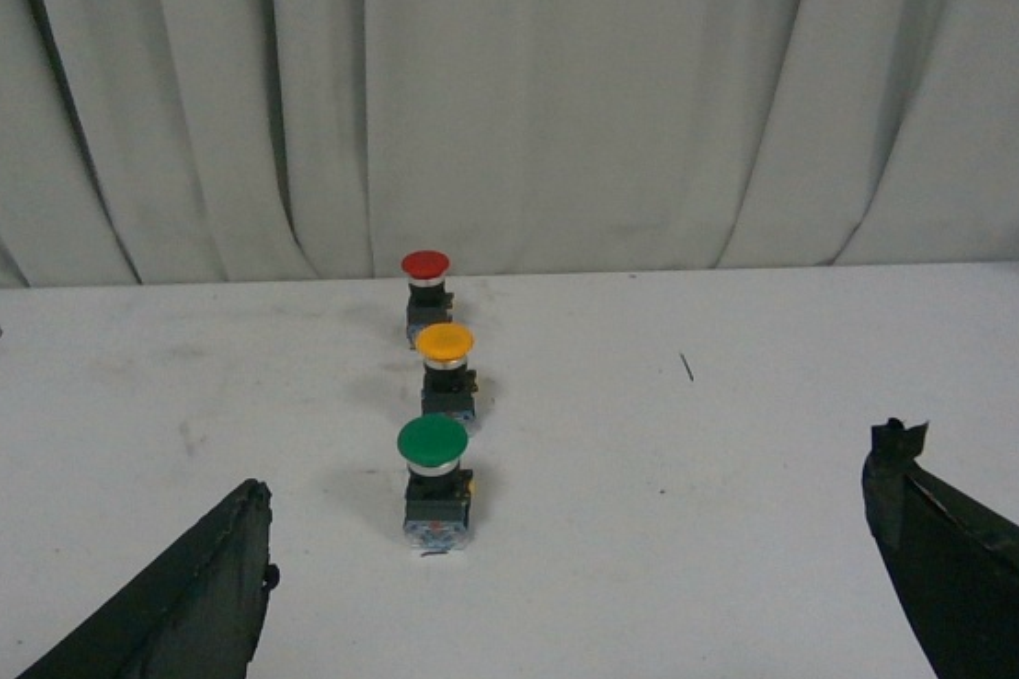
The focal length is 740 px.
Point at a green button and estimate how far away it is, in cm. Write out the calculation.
Pixel: (433, 438)
Opposite edges: (398, 441), (466, 441)
Size in pixels = 466 - 398 = 68 px
Actual size ≈ 3.7 cm
Depth = focal length * actual size / size in pixels = 740 * 3.7 / 68 = 40.3 cm
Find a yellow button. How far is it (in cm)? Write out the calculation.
Pixel: (446, 341)
Opposite edges: (416, 342), (473, 342)
Size in pixels = 473 - 416 = 57 px
Actual size ≈ 3.8 cm
Depth = focal length * actual size / size in pixels = 740 * 3.8 / 57 = 49.3 cm
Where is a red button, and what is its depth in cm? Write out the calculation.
Pixel: (425, 264)
Opposite edges: (401, 264), (447, 264)
Size in pixels = 447 - 401 = 46 px
Actual size ≈ 3.6 cm
Depth = focal length * actual size / size in pixels = 740 * 3.6 / 46 = 57.9 cm
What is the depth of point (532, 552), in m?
0.425
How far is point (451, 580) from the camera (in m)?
0.410
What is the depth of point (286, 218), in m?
0.662
